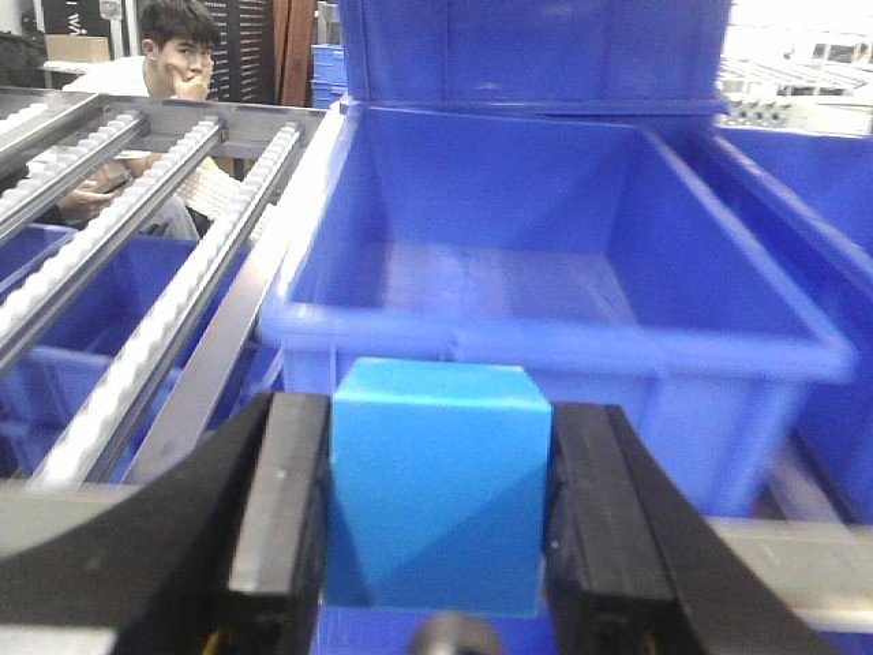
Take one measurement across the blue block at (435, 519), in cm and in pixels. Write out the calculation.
Physical size: about 3.9 cm
Edges: (431, 609), (444, 365)
Size in pixels = sqrt((444 - 431)^2 + (609 - 365)^2) = 244 px
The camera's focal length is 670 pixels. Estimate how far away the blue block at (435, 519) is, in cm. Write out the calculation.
Depth = focal length * physical size / size in pixels = 670 * 3.9 / 244 = 10.7 cm
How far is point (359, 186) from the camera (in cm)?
71.2
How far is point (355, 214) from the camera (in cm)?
68.9
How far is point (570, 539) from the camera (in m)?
0.086
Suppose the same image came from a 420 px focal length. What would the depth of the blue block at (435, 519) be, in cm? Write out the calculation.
Depth = focal length * physical size / size in pixels = 420 * 3.9 / 244 = 6.7 cm
